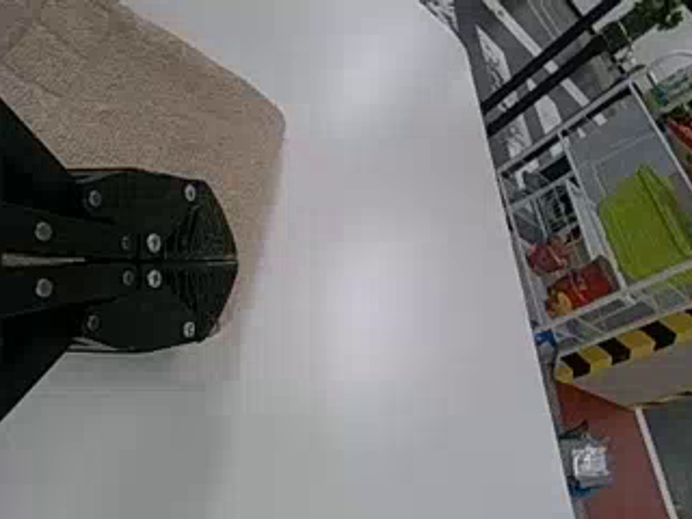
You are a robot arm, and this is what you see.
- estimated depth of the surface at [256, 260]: 301 mm.
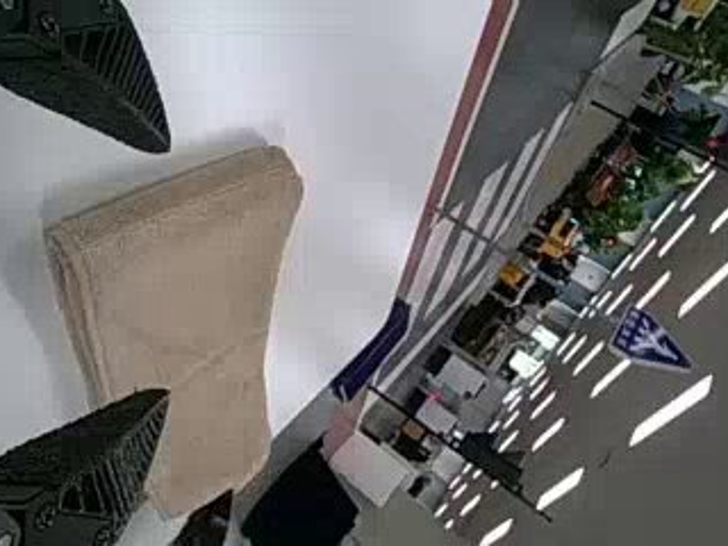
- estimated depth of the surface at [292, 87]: 347 mm.
